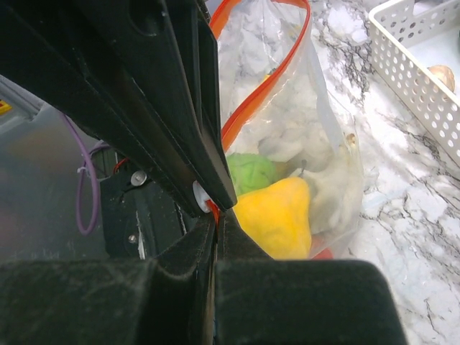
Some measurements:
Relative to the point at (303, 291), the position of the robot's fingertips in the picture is higher.
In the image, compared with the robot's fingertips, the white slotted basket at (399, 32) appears higher.
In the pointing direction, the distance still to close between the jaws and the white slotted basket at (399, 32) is 32.7 centimeters.
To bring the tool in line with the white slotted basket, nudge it right.
